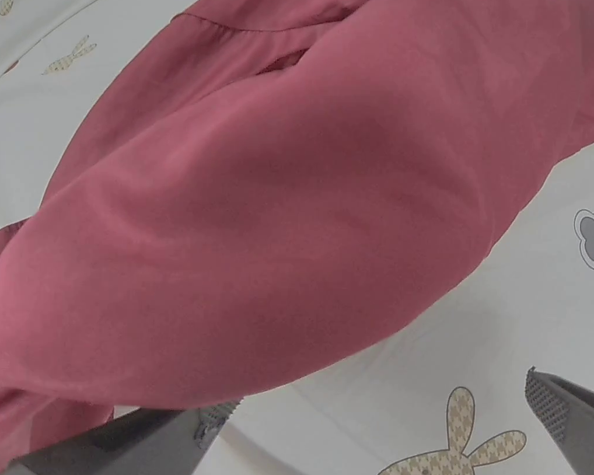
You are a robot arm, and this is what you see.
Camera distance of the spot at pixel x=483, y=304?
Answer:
about 14.6 centimetres
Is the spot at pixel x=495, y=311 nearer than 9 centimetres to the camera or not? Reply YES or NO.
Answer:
NO
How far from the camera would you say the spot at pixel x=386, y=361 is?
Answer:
about 14.8 centimetres
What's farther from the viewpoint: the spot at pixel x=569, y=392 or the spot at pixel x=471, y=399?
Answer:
the spot at pixel x=471, y=399
